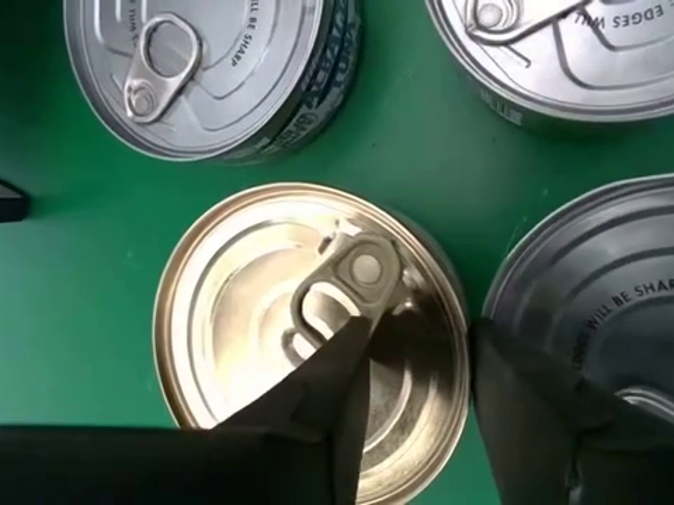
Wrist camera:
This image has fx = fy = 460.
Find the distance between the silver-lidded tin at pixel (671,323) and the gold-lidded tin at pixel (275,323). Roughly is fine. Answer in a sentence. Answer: In the real scene, the silver-lidded tin at pixel (671,323) and the gold-lidded tin at pixel (275,323) are separated by 10 centimeters, point to point.
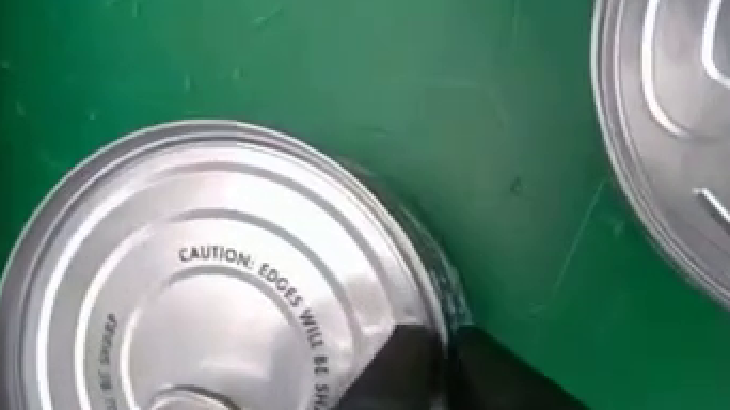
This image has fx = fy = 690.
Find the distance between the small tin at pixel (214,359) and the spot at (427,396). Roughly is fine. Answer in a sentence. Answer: In the real scene, the small tin at pixel (214,359) and the spot at (427,396) are separated by 5 centimeters, point to point.
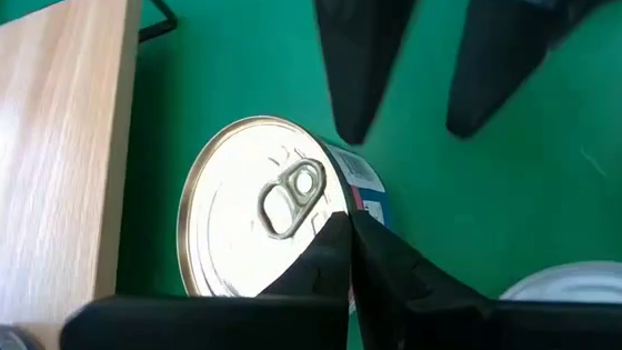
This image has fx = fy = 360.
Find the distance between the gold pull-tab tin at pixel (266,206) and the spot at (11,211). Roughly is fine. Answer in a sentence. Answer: In the real scene, the gold pull-tab tin at pixel (266,206) and the spot at (11,211) are separated by 15 centimeters, point to point.
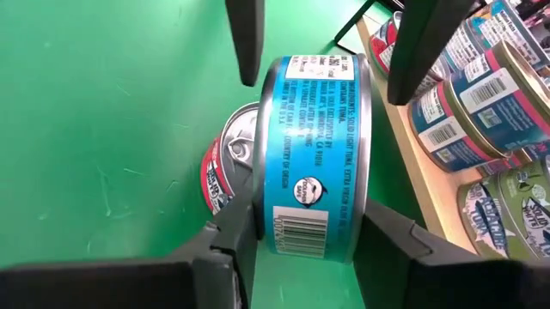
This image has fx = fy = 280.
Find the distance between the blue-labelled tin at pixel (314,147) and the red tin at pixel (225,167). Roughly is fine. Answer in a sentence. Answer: In the real scene, the blue-labelled tin at pixel (314,147) and the red tin at pixel (225,167) are separated by 7 centimeters, point to point.
